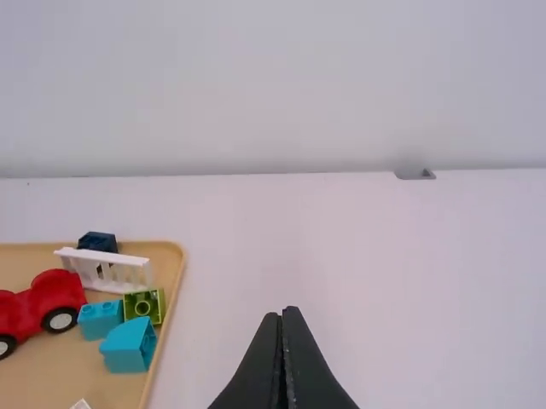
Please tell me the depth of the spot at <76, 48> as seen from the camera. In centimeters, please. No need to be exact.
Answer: Depth: 47 centimeters.
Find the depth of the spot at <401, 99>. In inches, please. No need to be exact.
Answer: Approximately 21 inches.
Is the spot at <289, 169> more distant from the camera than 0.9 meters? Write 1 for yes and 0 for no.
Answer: 0
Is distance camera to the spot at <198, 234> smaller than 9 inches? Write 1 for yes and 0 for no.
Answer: 0
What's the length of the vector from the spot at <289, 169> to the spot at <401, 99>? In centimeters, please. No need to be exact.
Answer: About 21 centimeters, straight-line.
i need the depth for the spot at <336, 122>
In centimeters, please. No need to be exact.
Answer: It's about 55 centimeters away.
